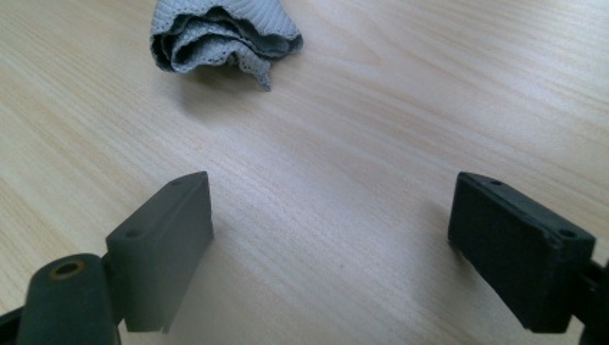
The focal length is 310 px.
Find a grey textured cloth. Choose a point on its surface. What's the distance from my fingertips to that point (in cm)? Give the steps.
Where the fingertips would meet: at (328, 190), depth ~ 11.2 cm
Grey textured cloth: at (211, 32), depth ~ 11.7 cm
Forward = object depth - fingertip depth = 11.7 - 11.2 = 0.5 cm
Right of the fingertips ~ -4.4 cm
Down from the fingertips ~ -5.9 cm
Total distance = sqrt(forward**2 + right**2 + down**2) = sqrt(0.5**2 + (-4.4)**2 + (-5.9)**2) = 7.4 cm
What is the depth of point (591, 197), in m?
0.112
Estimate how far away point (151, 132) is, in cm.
12.6
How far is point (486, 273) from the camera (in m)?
0.077
